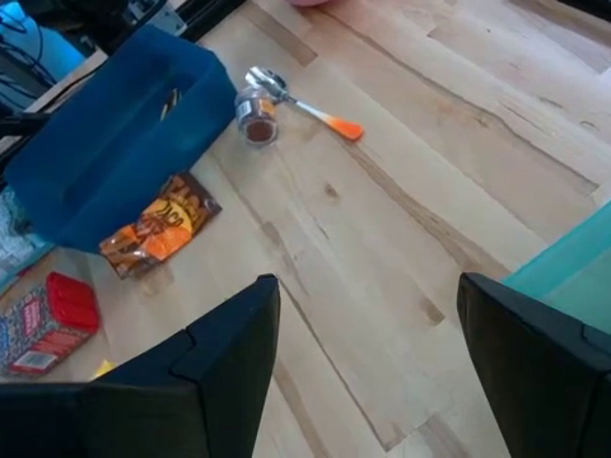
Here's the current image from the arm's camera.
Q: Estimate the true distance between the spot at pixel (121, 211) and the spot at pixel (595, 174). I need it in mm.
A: roughly 431 mm
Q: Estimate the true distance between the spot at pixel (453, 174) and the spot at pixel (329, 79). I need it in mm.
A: roughly 190 mm
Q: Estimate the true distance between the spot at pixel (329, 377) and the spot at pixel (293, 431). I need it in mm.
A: roughly 45 mm
